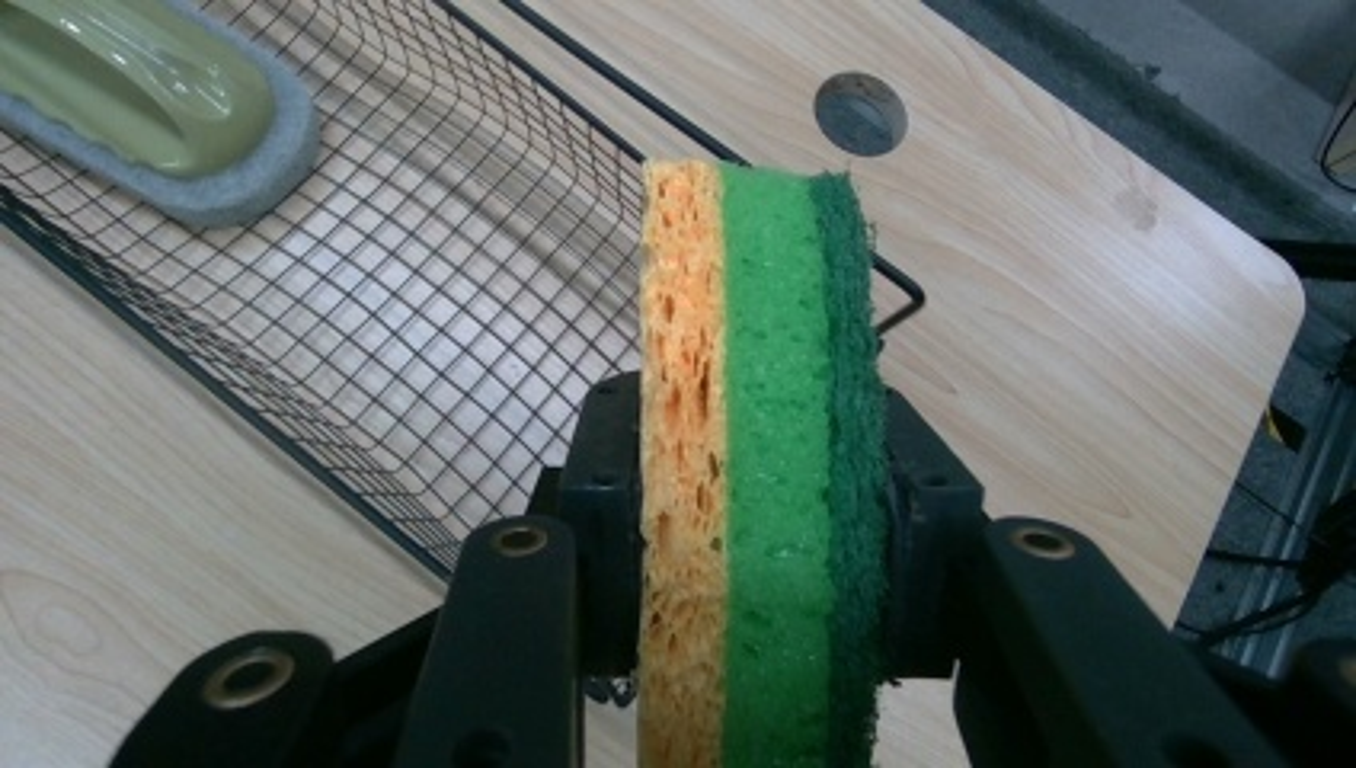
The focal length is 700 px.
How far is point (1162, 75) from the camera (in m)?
1.227
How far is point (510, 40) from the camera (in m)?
0.332
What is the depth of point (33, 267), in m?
0.273
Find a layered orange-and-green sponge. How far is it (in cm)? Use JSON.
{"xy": [762, 398], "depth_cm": 7.5}
